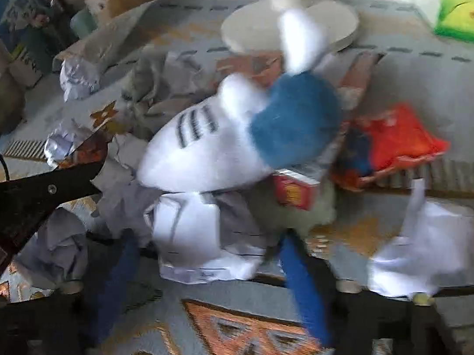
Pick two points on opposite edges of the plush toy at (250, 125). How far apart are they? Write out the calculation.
Real size ≈ 3.4 cm
Edge pixels: (217, 90), (288, 165)
Size in the image = √((288 - 217)² + (165 - 90)²) = 103 px
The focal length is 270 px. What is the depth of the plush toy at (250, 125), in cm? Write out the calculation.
Distance = focal length · real size / size in the image = 270 · 3.4 / 103 = 8.9 cm
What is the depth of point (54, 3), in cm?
34.5
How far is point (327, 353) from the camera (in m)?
0.089
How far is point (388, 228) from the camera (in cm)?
11.5
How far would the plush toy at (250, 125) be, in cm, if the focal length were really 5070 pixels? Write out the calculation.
Distance = focal length · real size / size in the image = 5070 · 3.4 / 103 = 167.4 cm
